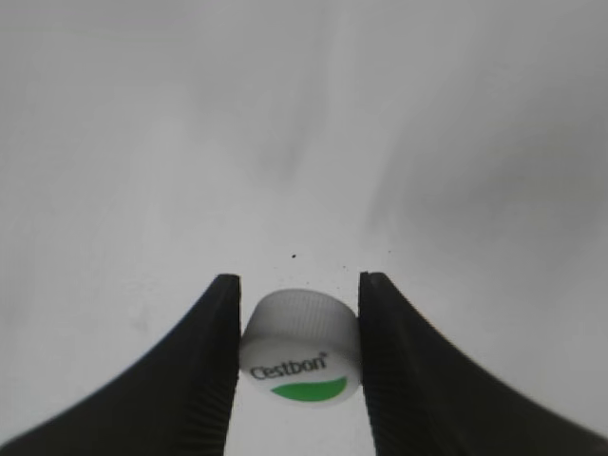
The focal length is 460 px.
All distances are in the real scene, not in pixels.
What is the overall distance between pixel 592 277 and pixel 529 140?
53 mm

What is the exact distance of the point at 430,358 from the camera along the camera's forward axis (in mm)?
80

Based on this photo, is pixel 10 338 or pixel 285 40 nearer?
pixel 285 40

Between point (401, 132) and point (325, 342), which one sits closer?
point (325, 342)

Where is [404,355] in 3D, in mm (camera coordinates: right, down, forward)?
(17, 25, 81)

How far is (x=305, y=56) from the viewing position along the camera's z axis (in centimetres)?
14.8

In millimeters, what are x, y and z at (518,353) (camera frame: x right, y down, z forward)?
(75, 51, 168)

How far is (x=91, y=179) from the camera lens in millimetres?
164

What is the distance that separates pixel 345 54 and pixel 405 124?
2.9 cm

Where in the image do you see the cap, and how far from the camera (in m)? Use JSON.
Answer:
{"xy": [301, 347], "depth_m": 0.102}

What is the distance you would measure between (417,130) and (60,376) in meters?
0.166

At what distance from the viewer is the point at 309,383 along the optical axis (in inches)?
4.26

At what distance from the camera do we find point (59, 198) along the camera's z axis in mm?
167

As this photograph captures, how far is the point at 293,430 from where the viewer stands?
0.603 ft

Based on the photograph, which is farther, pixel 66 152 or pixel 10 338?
pixel 10 338

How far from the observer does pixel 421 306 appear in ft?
0.547

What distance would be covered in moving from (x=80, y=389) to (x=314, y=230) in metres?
0.115

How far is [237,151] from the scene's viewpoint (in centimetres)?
15.8
